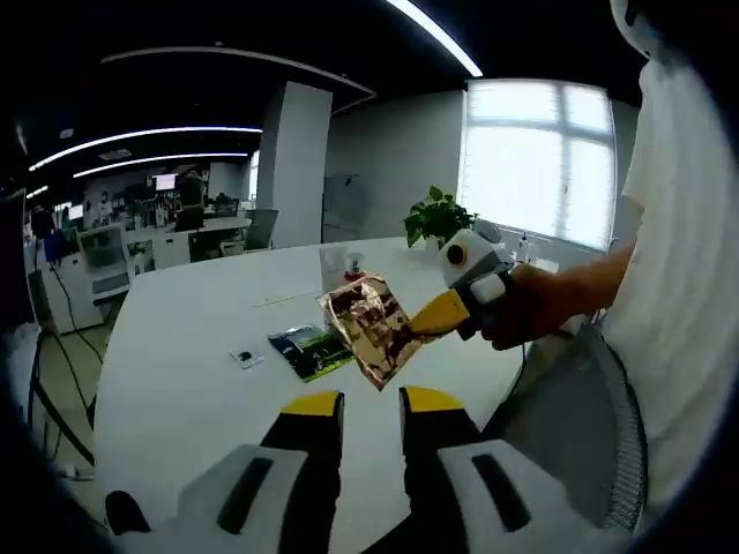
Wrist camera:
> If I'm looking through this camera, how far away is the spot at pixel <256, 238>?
6.9 feet
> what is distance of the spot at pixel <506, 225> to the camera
7.2 feet
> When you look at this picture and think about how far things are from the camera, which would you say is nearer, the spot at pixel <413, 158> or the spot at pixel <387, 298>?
the spot at pixel <387, 298>
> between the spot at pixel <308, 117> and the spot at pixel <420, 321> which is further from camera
the spot at pixel <308, 117>
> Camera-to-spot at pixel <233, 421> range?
0.8 feet
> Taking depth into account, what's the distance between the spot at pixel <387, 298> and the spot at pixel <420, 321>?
0.1 feet
